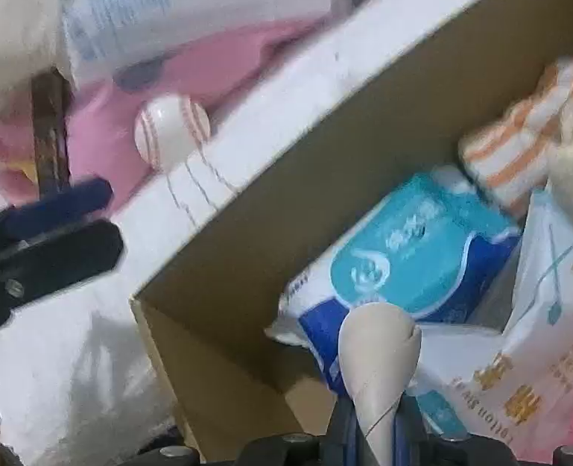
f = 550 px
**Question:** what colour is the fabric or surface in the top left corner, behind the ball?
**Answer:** pink

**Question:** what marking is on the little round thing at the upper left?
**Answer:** It has red stitching like a baseball's.

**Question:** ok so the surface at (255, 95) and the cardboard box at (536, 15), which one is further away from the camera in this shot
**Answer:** the surface at (255, 95)

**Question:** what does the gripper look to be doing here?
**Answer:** It seems to be picking items out of a box or putting them into it.

